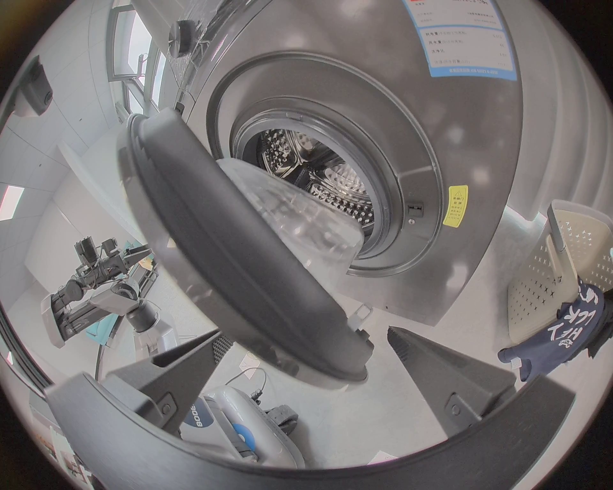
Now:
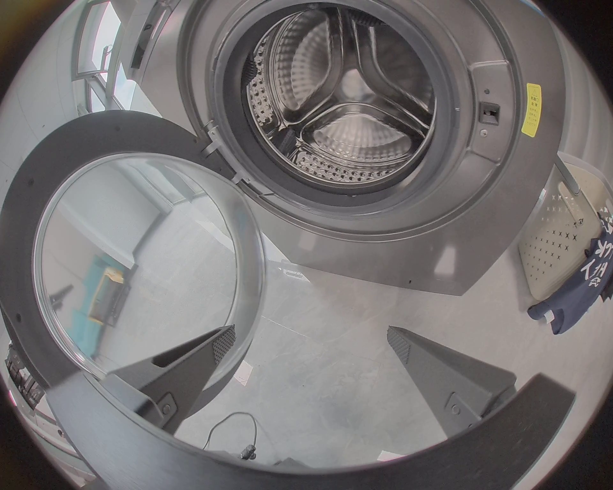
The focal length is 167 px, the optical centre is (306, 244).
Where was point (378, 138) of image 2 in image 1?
hidden
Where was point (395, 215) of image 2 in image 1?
[361, 260]
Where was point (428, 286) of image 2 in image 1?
[404, 314]
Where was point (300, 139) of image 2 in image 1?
[313, 173]
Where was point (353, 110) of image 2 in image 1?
hidden
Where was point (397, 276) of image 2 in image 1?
[376, 300]
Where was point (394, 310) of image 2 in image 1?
[373, 328]
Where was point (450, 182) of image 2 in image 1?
[392, 248]
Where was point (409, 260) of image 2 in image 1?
[380, 291]
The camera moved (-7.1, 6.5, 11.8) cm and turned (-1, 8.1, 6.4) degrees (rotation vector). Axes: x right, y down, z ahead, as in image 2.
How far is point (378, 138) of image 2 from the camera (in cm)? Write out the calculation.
Same point in image 1: hidden, so can't triangulate
Depth by eye ~ 39.6 cm
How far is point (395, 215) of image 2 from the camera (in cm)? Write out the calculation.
Same point in image 1: (361, 260)
Lens distortion: too large to triangulate
Depth by eye ~ 24.3 cm
